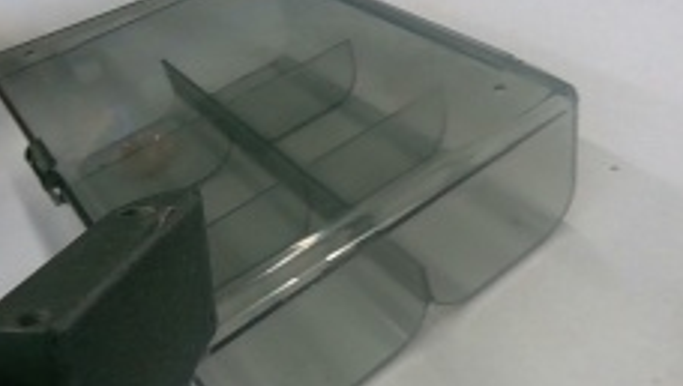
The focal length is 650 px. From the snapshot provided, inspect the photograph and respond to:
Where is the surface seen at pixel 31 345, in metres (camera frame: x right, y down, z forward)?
(-0.030, 0.015, 0.067)

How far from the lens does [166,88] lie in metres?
0.300

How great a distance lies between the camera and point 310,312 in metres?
0.149

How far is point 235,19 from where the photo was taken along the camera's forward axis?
30.4 centimetres

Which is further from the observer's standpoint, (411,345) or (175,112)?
(175,112)

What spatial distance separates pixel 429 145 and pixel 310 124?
0.056 meters

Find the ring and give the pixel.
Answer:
(154, 151)

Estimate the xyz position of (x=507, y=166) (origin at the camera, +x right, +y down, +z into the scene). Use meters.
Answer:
(0.044, -0.007, 0.167)

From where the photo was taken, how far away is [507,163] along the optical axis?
0.166m

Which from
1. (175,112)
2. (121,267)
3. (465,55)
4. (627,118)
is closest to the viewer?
(121,267)

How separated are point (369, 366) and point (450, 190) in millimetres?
53

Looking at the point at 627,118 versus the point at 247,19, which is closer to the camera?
the point at 627,118

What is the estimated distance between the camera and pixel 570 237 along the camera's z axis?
19.5 centimetres

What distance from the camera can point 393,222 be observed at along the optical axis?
0.153 metres

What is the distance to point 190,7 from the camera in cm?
29.0

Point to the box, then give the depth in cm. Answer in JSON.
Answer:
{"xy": [295, 166], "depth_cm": 21.7}

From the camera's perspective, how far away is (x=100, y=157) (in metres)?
0.291

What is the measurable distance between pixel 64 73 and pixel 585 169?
0.661 ft

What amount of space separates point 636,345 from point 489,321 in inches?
1.58
